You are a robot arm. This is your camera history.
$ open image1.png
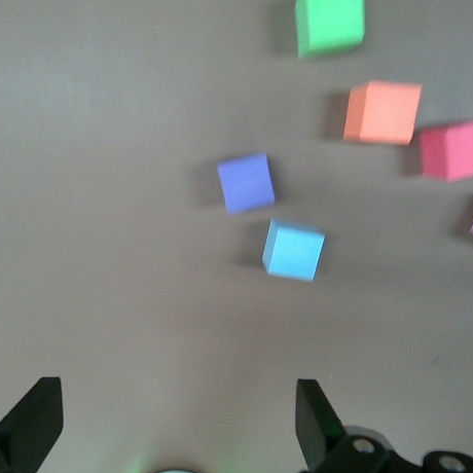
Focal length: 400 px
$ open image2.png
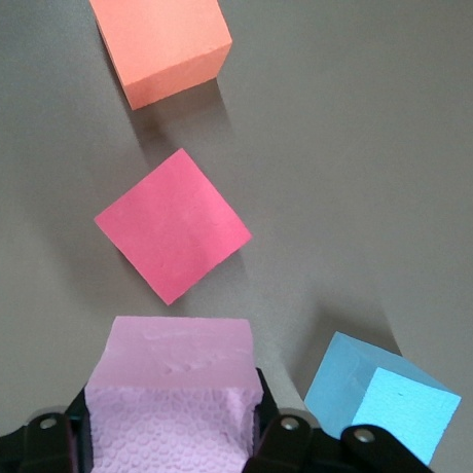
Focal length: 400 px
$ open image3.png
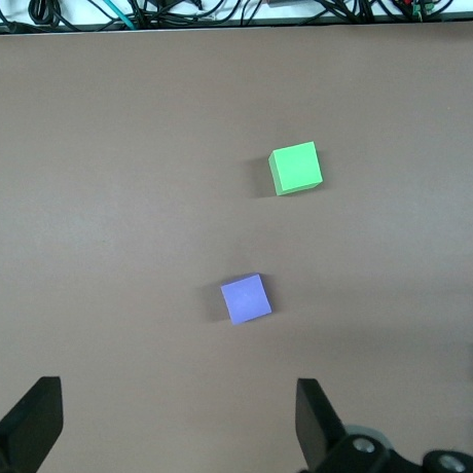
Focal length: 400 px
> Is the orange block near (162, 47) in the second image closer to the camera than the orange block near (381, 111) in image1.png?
Yep.
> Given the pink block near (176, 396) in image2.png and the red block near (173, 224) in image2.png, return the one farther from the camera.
red block
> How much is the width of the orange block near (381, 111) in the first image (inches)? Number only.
3.1
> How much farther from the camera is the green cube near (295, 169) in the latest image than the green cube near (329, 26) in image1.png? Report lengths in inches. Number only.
5.7
